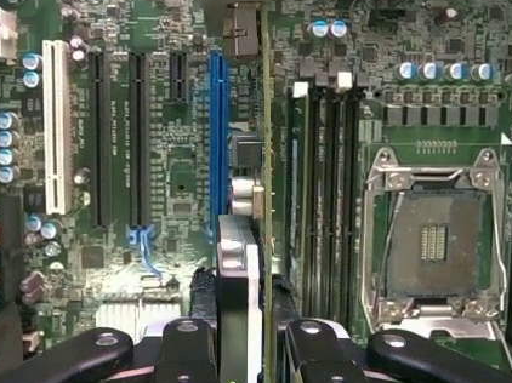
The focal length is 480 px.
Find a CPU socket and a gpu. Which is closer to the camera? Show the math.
CPU socket: at (436, 234), depth ≈ 25.6 cm
Gpu: at (239, 283), depth ≈ 12.9 cm
Depths: 12.9 < 25.6
Closer: gpu
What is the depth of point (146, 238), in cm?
24.1
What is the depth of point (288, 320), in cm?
11.8
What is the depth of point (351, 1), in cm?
24.4
